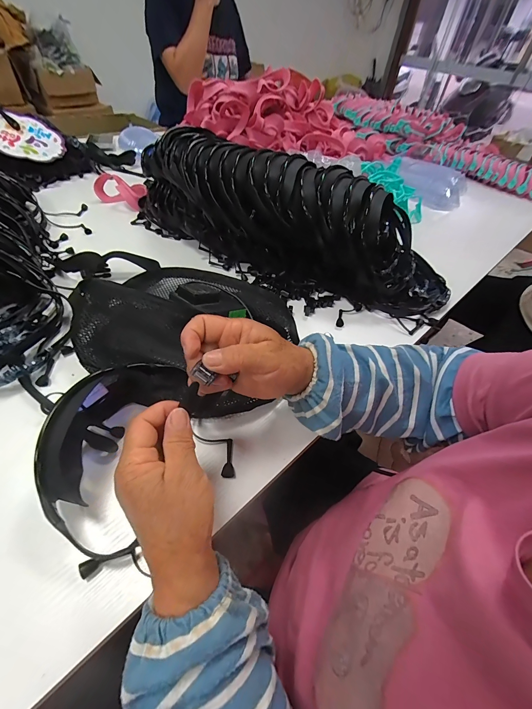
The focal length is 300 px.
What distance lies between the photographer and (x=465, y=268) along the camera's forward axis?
886mm

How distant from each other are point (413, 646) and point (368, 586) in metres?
0.055

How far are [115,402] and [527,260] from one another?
92.0cm

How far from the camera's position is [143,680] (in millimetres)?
156

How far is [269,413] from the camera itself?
326 millimetres

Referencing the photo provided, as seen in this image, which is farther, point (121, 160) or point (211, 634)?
point (121, 160)

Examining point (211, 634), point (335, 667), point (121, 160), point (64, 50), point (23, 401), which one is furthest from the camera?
point (64, 50)

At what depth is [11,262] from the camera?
38.0 centimetres

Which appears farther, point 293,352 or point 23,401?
point 23,401

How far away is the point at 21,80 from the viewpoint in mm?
1487

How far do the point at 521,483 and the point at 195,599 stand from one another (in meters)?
0.213

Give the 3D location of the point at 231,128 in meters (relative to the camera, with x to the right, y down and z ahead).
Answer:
(-0.086, -0.568, 0.745)

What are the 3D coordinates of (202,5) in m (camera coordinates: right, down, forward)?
(-0.211, -1.159, 0.987)

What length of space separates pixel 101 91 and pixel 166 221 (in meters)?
2.034

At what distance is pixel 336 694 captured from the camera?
0.178m

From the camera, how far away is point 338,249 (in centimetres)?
43.2

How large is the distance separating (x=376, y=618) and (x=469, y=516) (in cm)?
9.0

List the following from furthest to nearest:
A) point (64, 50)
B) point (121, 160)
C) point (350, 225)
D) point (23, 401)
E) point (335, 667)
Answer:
point (64, 50), point (121, 160), point (350, 225), point (23, 401), point (335, 667)

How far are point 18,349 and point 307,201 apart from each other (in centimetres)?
41.9

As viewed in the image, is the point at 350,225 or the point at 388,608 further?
the point at 350,225

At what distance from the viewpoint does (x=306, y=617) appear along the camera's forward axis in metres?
0.281

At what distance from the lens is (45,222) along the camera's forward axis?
55.6cm

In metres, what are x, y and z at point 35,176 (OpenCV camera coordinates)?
(-0.507, -0.393, 0.654)
